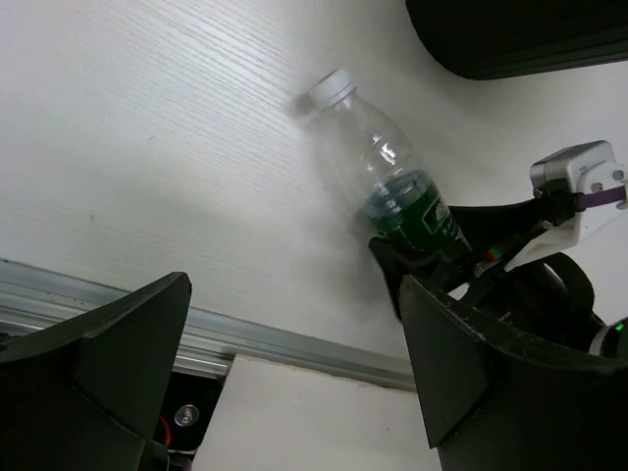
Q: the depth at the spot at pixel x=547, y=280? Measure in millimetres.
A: 257
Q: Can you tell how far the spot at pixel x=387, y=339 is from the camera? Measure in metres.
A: 0.396
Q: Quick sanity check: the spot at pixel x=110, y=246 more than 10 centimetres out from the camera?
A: Yes.
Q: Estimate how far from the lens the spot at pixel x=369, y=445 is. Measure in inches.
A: 15.9
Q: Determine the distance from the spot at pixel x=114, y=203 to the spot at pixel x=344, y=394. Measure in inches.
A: 10.8
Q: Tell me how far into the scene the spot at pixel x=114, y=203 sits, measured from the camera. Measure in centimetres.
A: 28.3
